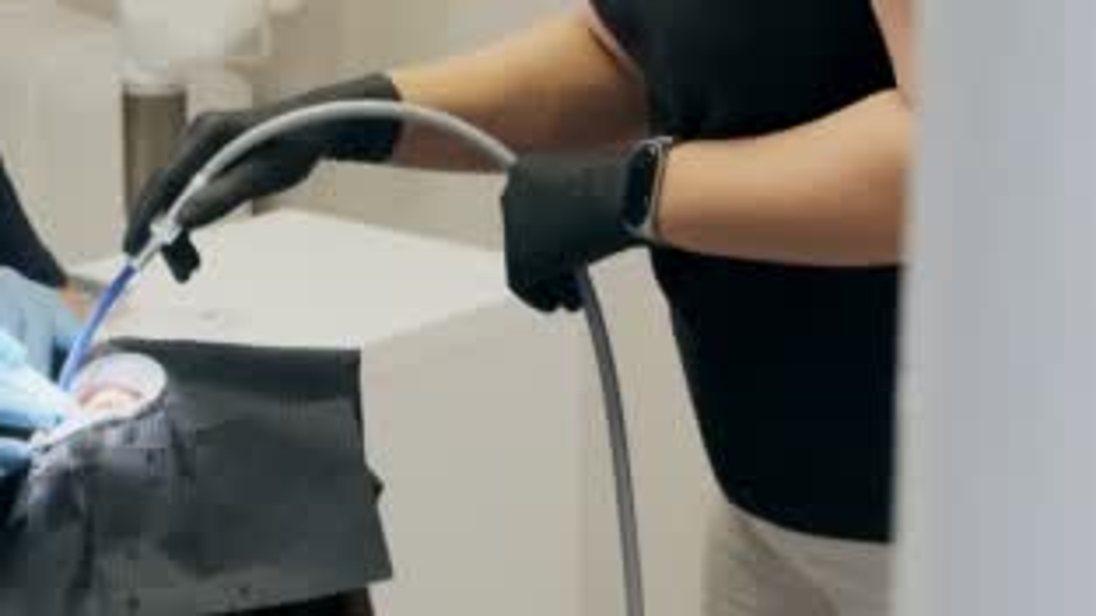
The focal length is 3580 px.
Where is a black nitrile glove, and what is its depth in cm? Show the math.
Position in the image: (257, 166)
Endpoints: (127, 225), (397, 92)
Apparent size = sqrt((397 - 127)^2 + (225 - 92)^2) = 301 px
Actual size ≈ 20.6 cm
Depth = focal length * actual size / apparent size = 3580 * 20.6 / 301 = 245.0 cm
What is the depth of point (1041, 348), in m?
1.12
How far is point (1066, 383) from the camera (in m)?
1.12
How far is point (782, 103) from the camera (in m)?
2.20
